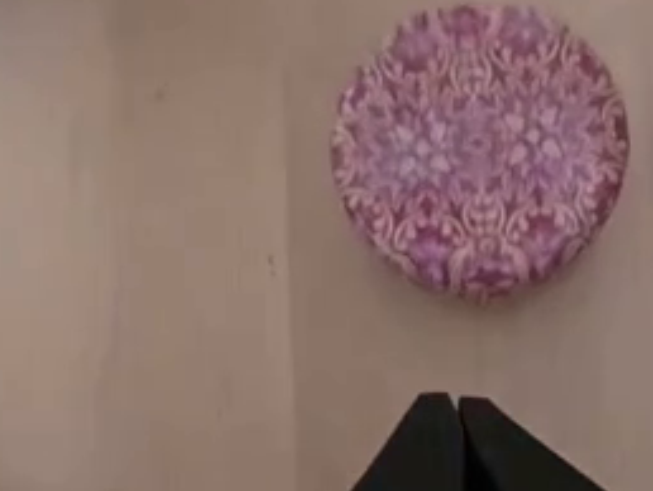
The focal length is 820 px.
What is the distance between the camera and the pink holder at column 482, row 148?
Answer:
roughly 170mm
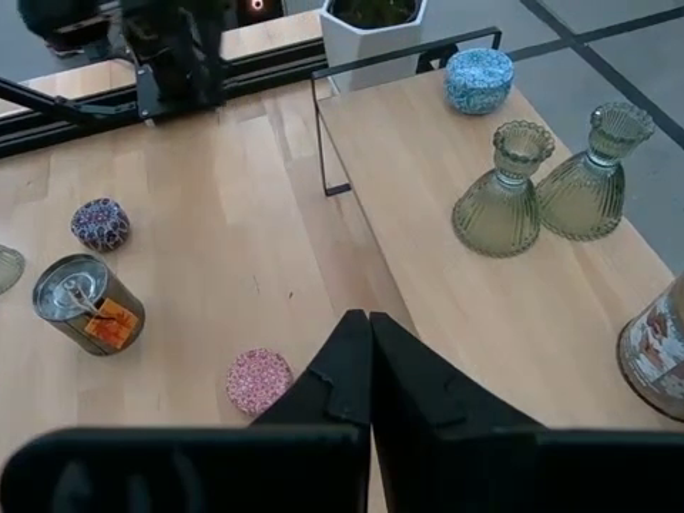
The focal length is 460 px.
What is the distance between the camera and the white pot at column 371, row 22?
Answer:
roughly 576mm
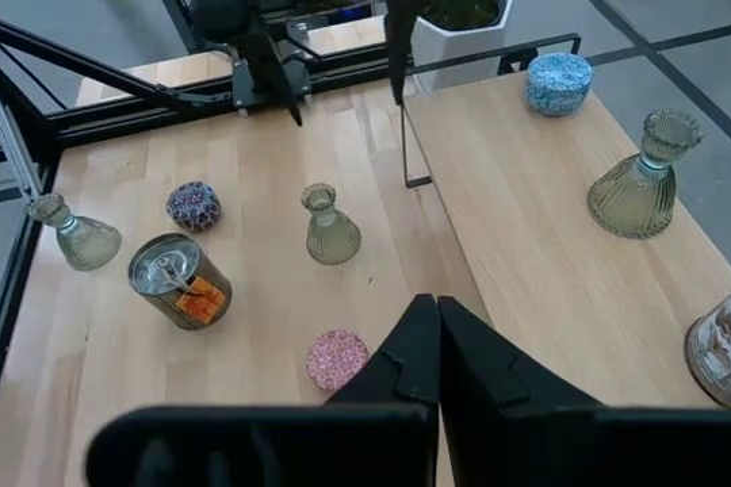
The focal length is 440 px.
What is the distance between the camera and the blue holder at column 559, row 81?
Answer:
roughly 417mm
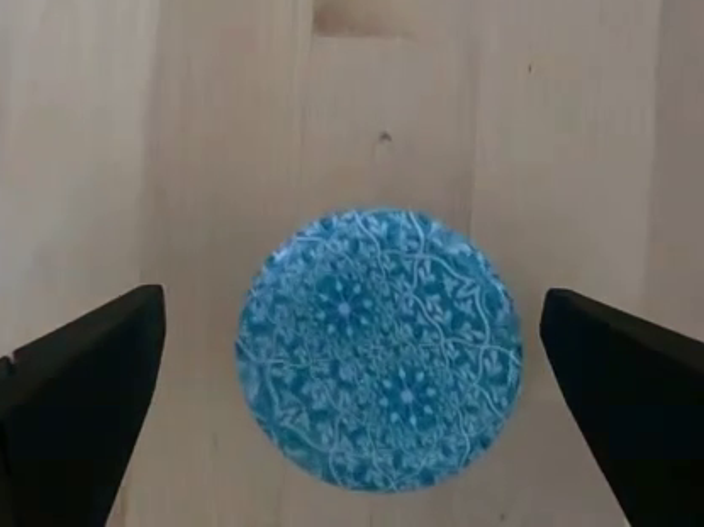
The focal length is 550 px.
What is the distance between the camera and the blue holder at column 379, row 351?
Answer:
roughly 116mm
